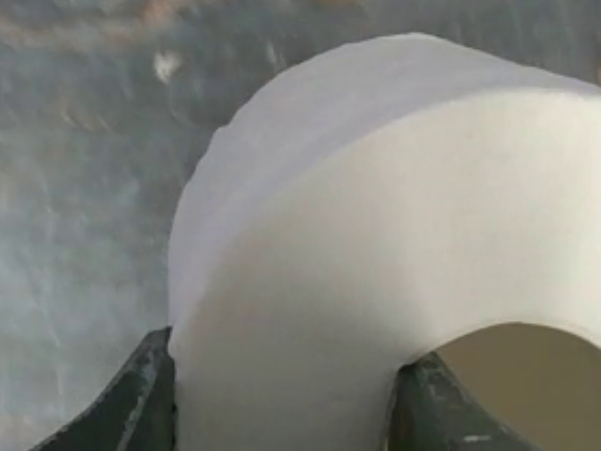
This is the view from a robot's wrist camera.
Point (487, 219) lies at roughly 11.8 centimeters from the camera.
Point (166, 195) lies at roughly 33.5 centimeters from the camera.
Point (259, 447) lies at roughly 12.3 centimeters from the camera.
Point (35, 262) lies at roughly 32.6 centimeters from the camera.
